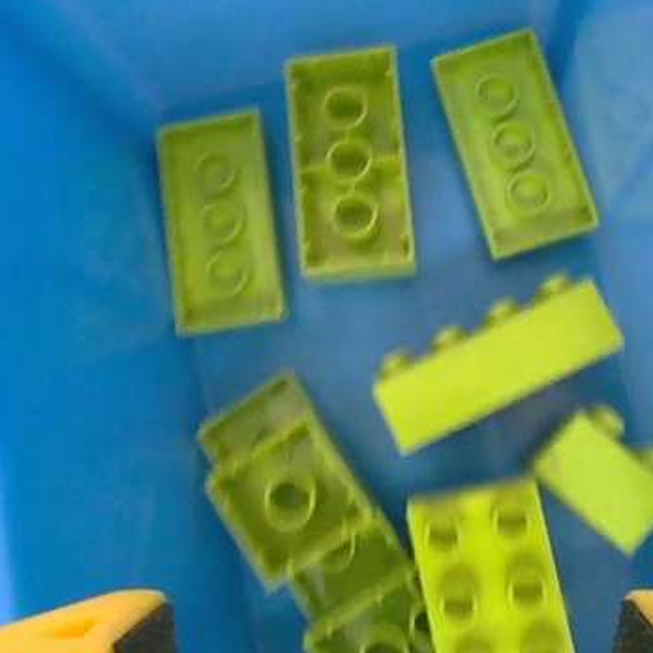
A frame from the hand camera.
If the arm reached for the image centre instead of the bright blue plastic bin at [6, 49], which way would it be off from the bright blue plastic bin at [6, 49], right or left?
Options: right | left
right
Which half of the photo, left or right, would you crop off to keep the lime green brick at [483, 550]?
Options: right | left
left
